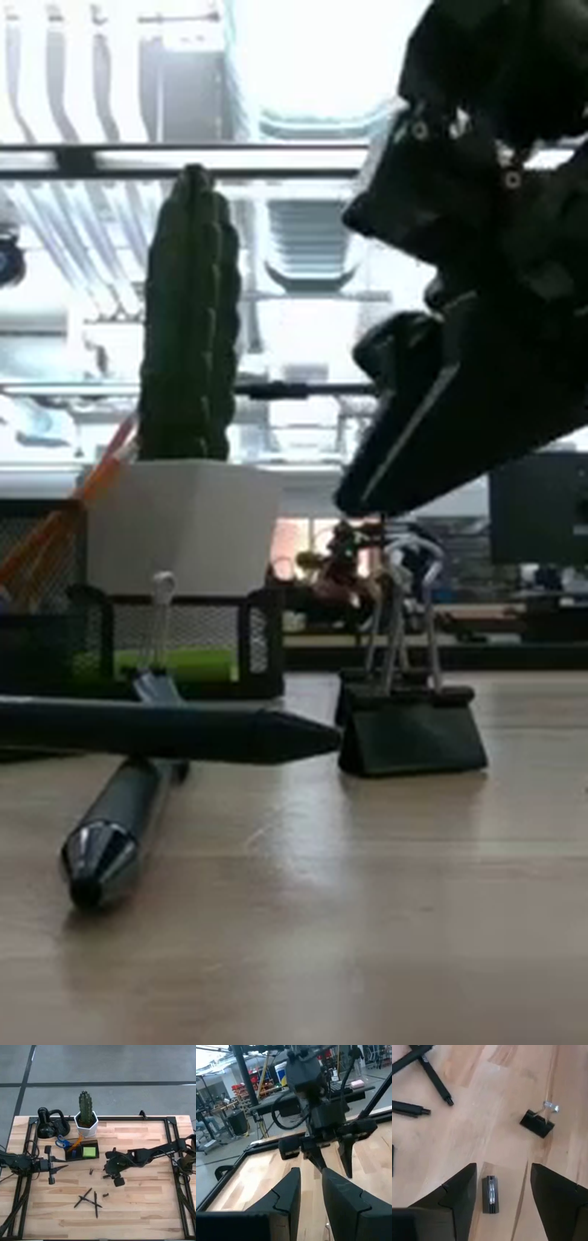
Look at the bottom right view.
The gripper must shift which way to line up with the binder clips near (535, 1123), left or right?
Should be right.

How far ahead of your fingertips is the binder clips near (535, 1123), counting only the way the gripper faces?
0.087 meters or so.

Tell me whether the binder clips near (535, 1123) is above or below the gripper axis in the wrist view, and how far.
Offset is 0.008 meters up.

